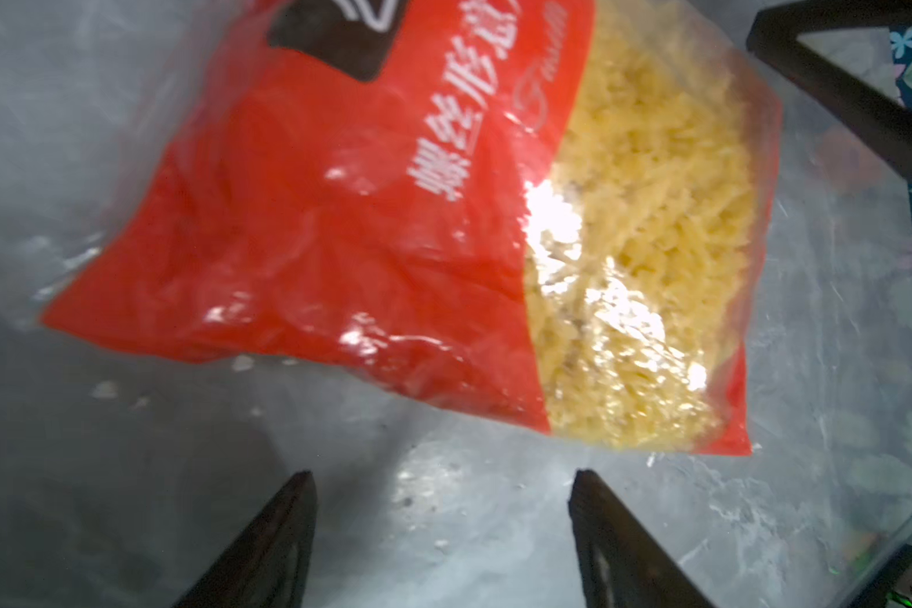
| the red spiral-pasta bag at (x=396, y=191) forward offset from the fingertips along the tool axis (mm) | 20 |
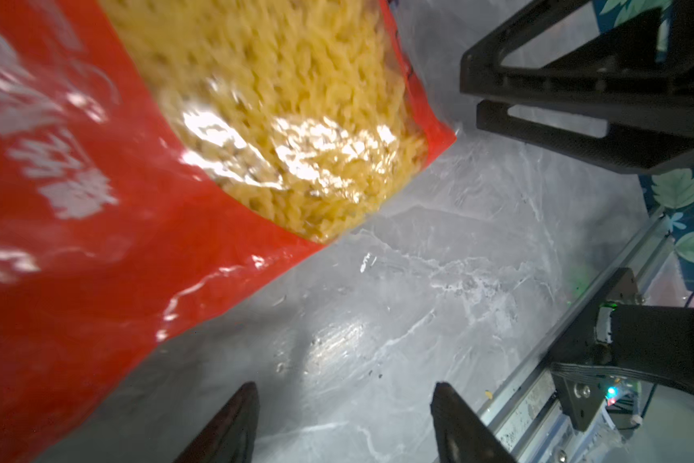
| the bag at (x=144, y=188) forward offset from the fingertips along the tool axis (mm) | 18 |
